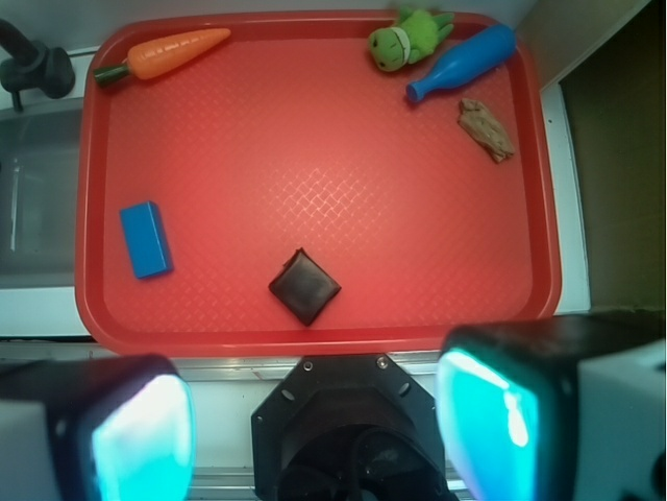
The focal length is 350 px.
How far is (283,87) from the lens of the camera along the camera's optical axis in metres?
0.304

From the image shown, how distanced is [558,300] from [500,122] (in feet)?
0.537

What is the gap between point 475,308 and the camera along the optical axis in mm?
290

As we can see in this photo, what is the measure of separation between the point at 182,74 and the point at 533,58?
319 millimetres

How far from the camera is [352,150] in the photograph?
29.9 cm

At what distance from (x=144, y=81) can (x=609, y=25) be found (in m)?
0.374

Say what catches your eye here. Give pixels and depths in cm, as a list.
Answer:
- blue block (145, 239): 28.4 cm

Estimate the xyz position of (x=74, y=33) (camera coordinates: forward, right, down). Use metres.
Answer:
(0.294, -0.228, -0.208)

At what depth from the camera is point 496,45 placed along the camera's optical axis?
282 millimetres

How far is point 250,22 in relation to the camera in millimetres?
294

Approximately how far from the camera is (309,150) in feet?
0.981

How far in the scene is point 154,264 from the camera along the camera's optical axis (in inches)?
11.09

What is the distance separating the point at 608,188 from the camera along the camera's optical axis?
275 mm

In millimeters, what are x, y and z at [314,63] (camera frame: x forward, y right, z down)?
(305, -2, -174)

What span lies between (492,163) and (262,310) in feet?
0.786
